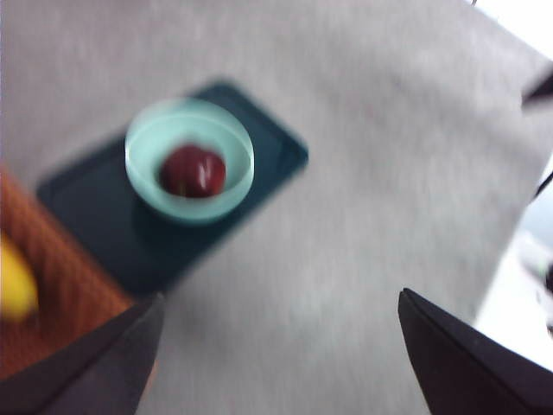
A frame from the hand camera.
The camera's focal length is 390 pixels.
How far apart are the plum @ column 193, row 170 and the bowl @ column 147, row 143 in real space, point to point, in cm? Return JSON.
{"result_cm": 6.1}
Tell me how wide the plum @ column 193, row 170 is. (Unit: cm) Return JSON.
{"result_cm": 6.2}
